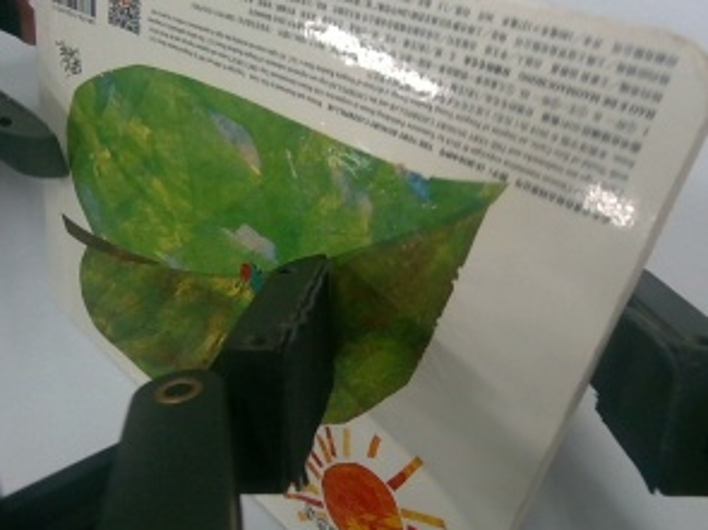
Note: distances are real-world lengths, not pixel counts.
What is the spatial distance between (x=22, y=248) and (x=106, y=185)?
0.118 metres

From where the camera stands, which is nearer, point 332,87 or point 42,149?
point 332,87

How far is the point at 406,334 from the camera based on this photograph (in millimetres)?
82

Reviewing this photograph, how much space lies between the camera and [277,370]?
0.067 m

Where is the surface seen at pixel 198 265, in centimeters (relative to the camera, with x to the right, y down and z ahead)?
(-3.5, 0.0, 12.1)

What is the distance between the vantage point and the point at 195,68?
103mm

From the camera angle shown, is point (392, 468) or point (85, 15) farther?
point (85, 15)

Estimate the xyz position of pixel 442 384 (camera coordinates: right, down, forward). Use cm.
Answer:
(1.4, 1.9, 8.0)

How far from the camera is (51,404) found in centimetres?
19.3

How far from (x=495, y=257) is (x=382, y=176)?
22 millimetres

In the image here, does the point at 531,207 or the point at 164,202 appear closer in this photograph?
the point at 531,207

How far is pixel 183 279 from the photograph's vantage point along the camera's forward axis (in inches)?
5.07

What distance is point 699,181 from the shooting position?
5.61 inches

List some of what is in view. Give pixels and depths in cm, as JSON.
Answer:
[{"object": "book", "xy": [358, 214], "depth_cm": 8.4}]

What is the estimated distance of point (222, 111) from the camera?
0.101 meters

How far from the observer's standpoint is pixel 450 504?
0.084 meters
